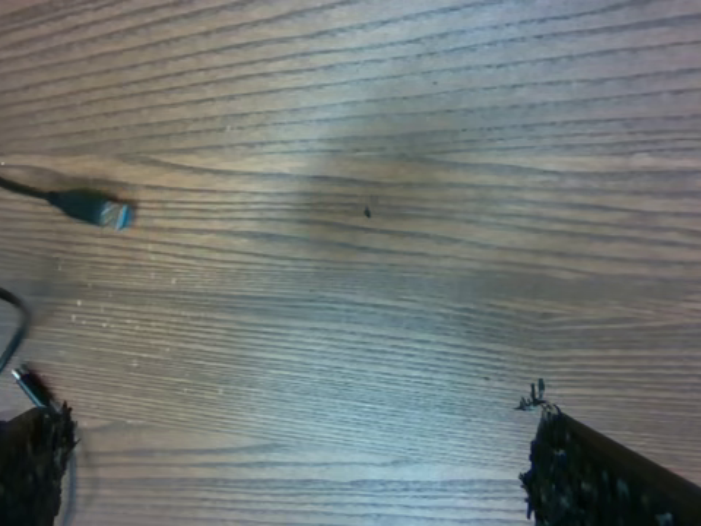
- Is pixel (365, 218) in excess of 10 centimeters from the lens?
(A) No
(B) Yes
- (B)
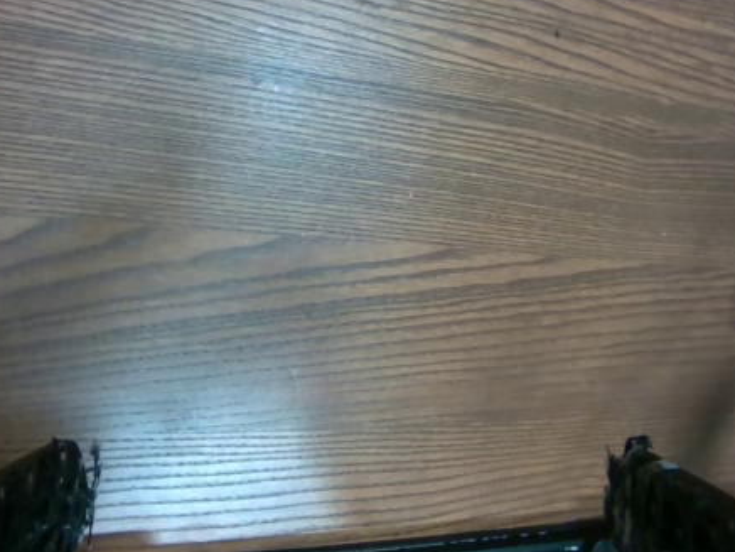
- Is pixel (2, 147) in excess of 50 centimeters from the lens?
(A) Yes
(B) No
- (B)
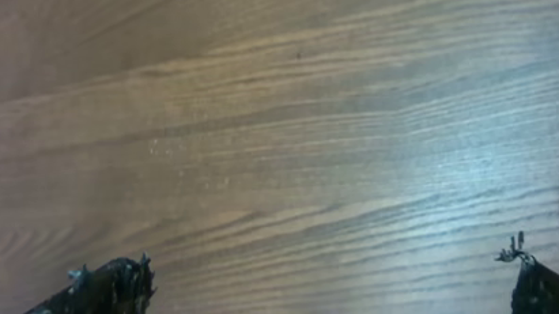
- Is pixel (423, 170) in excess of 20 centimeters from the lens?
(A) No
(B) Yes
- (B)
